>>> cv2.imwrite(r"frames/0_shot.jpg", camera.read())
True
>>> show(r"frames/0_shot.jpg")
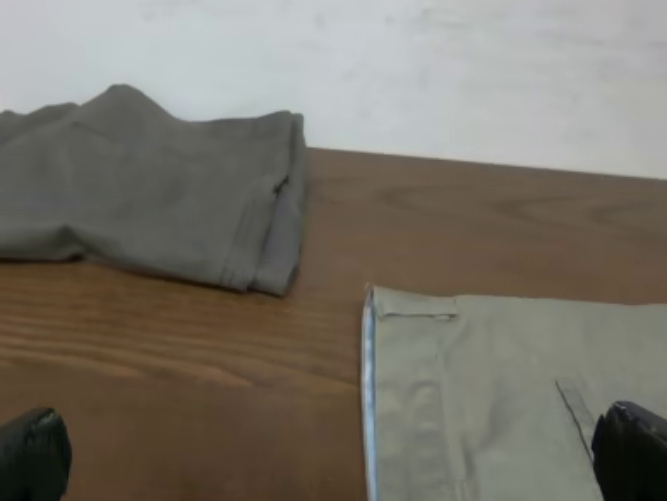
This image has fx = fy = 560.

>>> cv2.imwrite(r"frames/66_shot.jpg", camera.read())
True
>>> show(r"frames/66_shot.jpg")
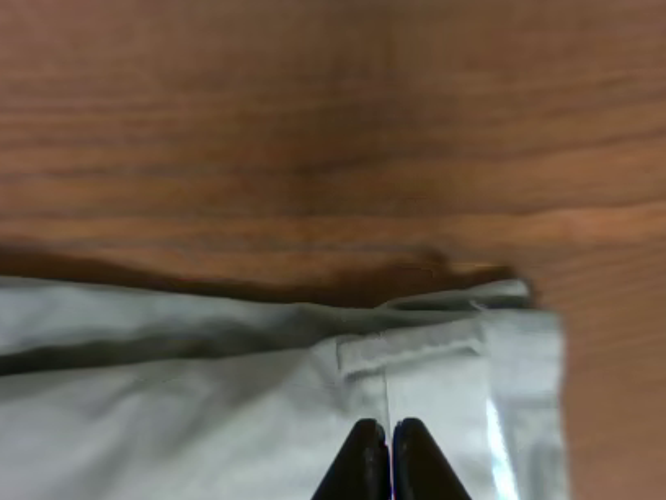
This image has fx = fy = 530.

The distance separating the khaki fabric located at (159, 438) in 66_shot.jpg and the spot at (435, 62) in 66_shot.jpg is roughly 18.9 cm.
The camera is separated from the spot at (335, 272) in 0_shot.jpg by 41.8 cm.
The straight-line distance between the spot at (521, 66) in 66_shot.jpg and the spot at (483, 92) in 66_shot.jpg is 2.3 cm.
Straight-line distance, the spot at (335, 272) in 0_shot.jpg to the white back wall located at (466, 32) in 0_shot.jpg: 28.2 cm.
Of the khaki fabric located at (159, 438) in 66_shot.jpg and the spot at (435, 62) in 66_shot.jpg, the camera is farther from the spot at (435, 62) in 66_shot.jpg.
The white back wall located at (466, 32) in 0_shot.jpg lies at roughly 52.9 cm from the camera.
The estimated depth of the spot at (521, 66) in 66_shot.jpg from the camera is 23.6 cm.
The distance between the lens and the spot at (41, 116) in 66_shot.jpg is 22.0 cm.
